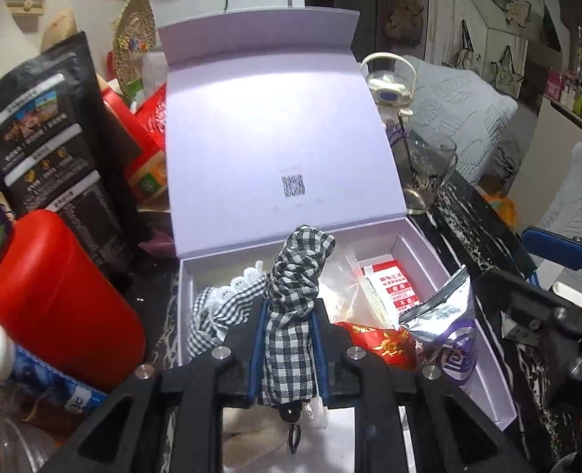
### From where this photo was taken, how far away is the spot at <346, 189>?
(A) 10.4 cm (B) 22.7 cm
(B) 22.7 cm

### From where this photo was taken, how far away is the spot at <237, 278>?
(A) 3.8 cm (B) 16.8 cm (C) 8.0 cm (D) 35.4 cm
(B) 16.8 cm

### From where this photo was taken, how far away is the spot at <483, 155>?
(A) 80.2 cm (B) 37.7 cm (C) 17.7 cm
(B) 37.7 cm

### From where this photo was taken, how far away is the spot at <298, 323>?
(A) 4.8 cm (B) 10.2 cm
(B) 10.2 cm

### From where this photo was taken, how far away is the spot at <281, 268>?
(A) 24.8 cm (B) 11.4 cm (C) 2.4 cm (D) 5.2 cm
(B) 11.4 cm

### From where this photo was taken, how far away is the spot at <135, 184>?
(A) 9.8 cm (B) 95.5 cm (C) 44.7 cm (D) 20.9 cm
(D) 20.9 cm

